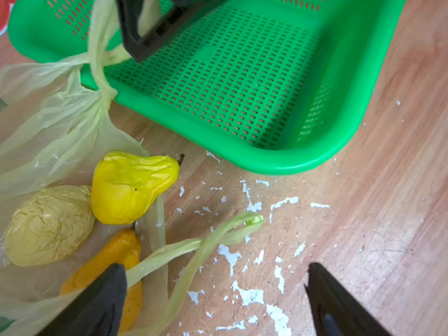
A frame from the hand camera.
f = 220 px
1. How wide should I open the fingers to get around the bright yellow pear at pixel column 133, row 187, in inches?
Close to 2.6 inches.
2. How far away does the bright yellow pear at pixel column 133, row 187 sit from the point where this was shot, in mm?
It's roughly 206 millimeters from the lens.
